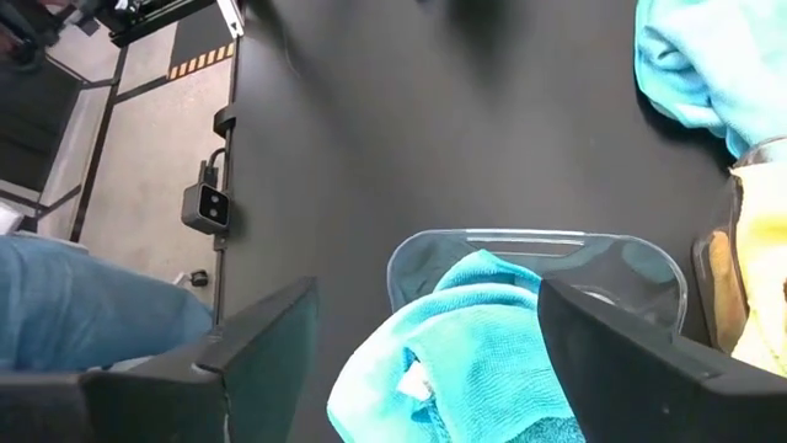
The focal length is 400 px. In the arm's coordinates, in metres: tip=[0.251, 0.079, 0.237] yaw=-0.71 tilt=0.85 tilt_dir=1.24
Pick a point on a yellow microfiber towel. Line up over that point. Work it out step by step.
Yellow microfiber towel: at (760, 229)
Going straight down, the gripper lands at: (525, 361)
Error right in the image ≈ 0.135 m
Error up in the image ≈ 0.054 m
Image right, in the arm's axes = (cos(yaw), sin(yaw)) = (cos(-0.71), sin(-0.71)) = (0.758, -0.652)
Image up, in the arm's axes = (-sin(yaw), cos(yaw)) = (0.652, 0.758)
Move = error right × image right + error up × image up = 0.135 × (0.758, -0.652) + 0.054 × (0.652, 0.758) = (0.138, -0.047) m
Target = tip + move = (0.251, 0.079) + (0.138, -0.047) = (0.389, 0.032) m
Distance to move = √(0.138² + (-0.047)²) = 0.146 m
Lined up before moving (within 0.02 m)? 0.146 ≥ 0.02, so no
